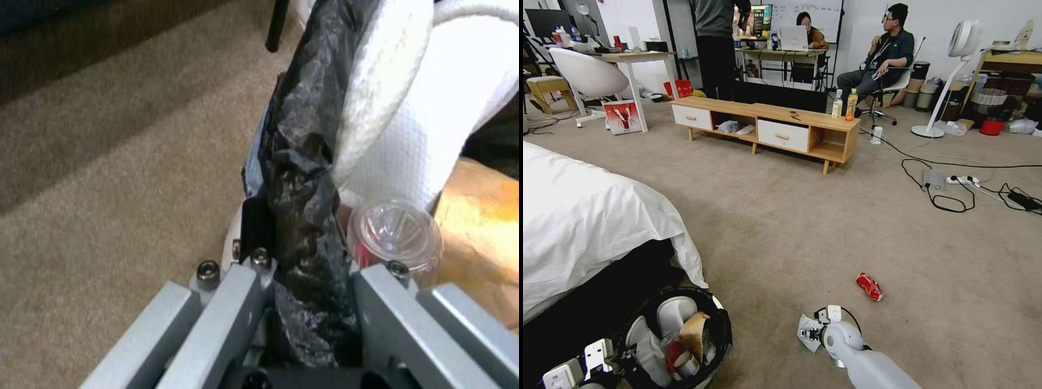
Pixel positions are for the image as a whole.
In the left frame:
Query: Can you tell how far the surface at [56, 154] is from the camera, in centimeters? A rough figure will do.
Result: 37 centimeters
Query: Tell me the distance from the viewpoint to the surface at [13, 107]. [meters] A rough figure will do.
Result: 0.37 meters
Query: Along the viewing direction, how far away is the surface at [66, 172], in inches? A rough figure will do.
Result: 14 inches
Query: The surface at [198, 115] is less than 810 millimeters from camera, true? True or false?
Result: true
